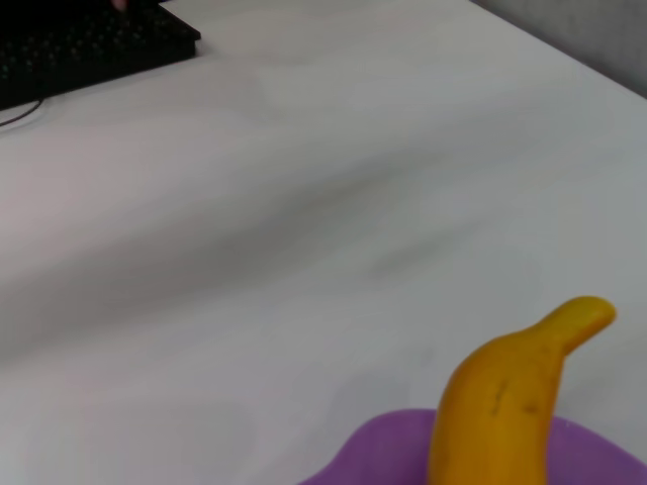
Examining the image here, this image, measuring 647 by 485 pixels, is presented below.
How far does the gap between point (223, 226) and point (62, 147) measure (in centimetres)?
14.9

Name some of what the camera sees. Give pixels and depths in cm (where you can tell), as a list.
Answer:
- banana [505,398]
- white table [252,201]: 42.1 cm

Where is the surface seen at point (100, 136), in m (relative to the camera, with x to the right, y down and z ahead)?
(-0.173, -0.081, 0.464)

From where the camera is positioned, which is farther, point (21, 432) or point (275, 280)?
point (275, 280)

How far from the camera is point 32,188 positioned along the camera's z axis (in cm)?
42.0

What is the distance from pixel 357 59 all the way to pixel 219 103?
0.143 meters

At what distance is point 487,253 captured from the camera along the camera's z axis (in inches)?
15.66

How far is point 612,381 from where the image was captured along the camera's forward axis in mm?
334

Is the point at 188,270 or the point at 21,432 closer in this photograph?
the point at 21,432

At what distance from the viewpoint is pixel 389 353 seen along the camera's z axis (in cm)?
33.9

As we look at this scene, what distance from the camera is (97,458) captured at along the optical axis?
0.289 m

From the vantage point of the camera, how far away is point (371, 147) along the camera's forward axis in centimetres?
47.2

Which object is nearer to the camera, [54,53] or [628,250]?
[628,250]

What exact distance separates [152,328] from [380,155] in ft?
0.714

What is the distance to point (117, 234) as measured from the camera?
0.392 meters

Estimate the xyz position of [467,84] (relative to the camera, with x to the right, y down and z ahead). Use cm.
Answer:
(12.1, -14.1, 54.5)

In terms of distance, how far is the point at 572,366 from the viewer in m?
0.339

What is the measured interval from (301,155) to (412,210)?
9.8 cm
